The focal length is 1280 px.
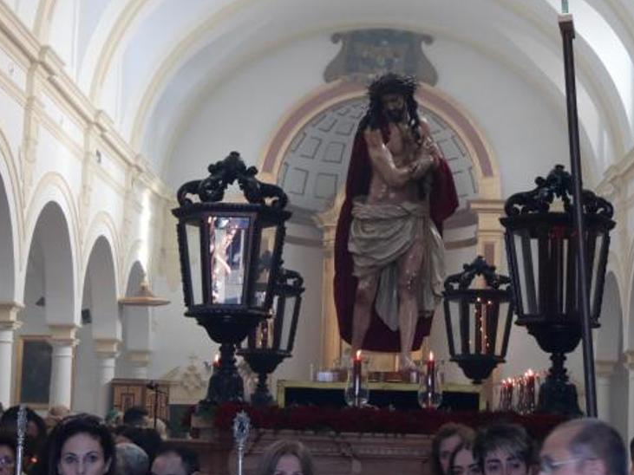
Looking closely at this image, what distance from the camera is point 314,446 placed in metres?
7.22

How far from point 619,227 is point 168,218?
9.47m

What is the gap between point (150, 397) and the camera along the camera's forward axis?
23.4m

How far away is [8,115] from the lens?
648 inches

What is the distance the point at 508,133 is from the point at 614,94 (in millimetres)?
3663

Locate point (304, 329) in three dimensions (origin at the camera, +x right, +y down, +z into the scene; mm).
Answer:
(-253, 1937, 26773)

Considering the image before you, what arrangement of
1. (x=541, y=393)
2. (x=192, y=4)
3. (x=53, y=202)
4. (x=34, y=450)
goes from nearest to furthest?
(x=34, y=450) → (x=541, y=393) → (x=53, y=202) → (x=192, y=4)

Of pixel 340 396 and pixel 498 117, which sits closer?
pixel 340 396

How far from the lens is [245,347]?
11811mm

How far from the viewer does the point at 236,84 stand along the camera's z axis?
87.3 ft

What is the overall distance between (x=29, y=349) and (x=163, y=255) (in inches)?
130

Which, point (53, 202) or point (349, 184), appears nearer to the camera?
point (349, 184)

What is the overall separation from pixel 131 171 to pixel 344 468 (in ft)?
56.6

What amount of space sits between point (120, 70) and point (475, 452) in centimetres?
1847

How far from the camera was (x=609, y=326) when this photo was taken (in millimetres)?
25563

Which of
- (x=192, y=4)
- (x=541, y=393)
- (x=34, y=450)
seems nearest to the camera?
(x=34, y=450)

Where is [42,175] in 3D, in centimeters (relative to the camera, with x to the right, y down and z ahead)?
(-383, -87, 1813)

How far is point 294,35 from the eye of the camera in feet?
86.3

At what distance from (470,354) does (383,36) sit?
15763 mm

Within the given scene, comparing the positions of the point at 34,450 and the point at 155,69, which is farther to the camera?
the point at 155,69

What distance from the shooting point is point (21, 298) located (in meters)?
17.5

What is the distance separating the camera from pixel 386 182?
8800 millimetres

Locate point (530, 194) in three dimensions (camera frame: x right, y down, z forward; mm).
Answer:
(1429, -288, 8496)
